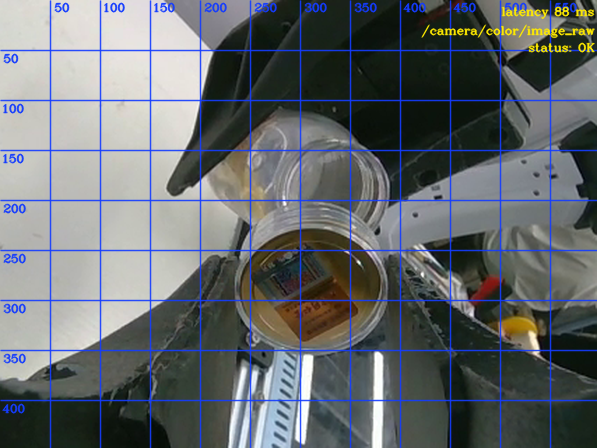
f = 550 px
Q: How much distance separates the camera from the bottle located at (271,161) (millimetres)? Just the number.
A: 192
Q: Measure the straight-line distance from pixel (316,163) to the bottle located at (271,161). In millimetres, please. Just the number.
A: 20
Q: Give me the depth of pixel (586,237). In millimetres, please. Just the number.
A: 1620
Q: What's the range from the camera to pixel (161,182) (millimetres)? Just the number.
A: 522
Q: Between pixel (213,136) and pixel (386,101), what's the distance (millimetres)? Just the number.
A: 79
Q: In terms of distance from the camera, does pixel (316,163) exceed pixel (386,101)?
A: Nope.
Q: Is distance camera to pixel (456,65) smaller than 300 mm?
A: Yep.
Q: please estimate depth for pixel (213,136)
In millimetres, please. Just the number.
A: 209
